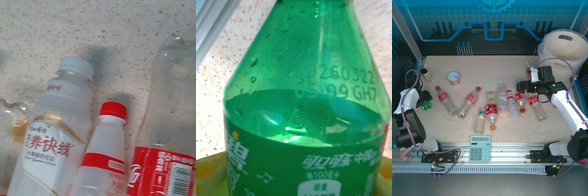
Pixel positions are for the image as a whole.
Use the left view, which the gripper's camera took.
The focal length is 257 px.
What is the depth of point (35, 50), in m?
0.361
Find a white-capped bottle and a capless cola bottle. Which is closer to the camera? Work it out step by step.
White-capped bottle: pixel (49, 174), depth ≈ 24.6 cm
Capless cola bottle: pixel (167, 167), depth ≈ 21.9 cm
Depths: 21.9 < 24.6
Answer: capless cola bottle
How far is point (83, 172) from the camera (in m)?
0.252
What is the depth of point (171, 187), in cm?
21.7
